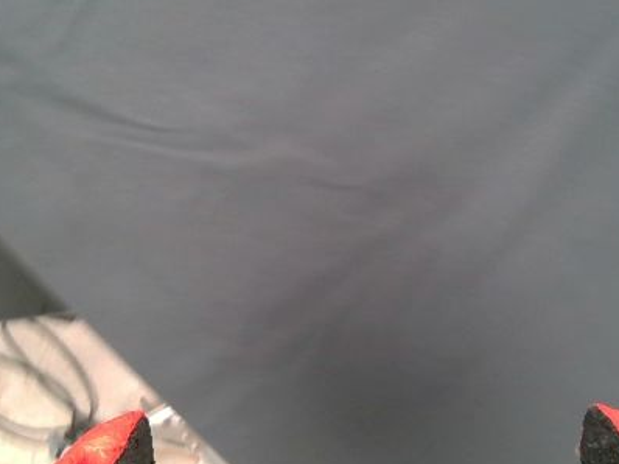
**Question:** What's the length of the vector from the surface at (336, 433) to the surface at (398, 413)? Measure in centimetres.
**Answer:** Looks like 3.2 centimeters.

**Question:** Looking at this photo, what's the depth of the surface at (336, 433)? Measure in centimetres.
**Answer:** That's 28.4 centimeters.

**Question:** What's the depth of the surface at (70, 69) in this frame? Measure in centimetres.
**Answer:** Looks like 23.6 centimeters.

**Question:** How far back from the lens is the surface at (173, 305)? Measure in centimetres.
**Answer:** Looks like 26.5 centimeters.

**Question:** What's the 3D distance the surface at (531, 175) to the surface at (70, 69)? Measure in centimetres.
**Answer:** Looks like 18.7 centimeters.

